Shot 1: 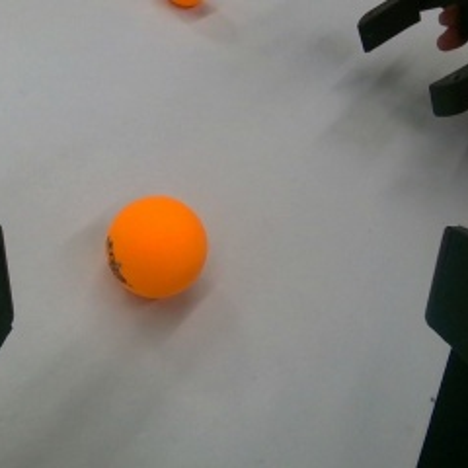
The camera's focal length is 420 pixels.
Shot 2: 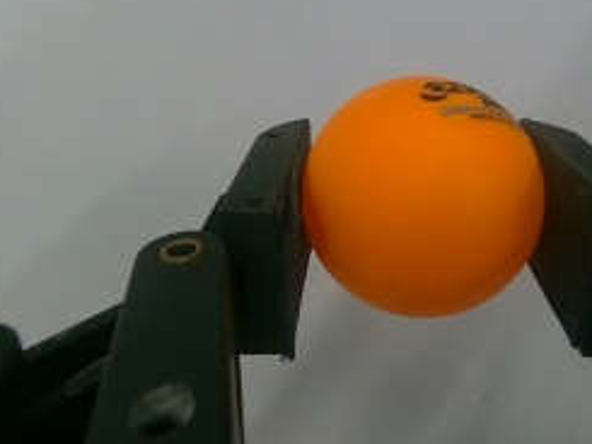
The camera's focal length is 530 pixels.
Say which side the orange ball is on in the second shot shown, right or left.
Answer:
right
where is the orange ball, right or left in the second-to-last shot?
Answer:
left
